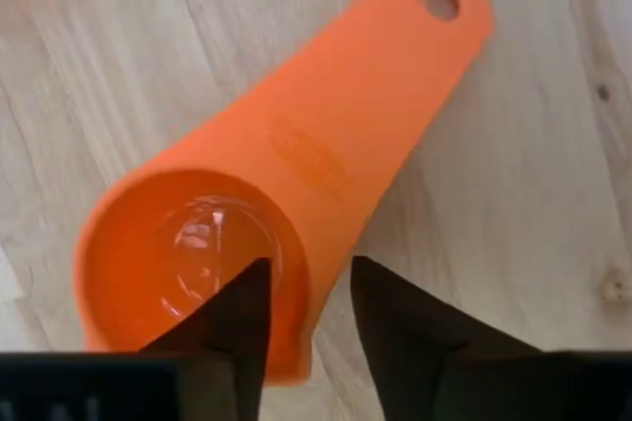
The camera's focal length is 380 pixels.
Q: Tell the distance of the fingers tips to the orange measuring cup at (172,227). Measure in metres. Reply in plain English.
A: 0.045m from the fingertips.
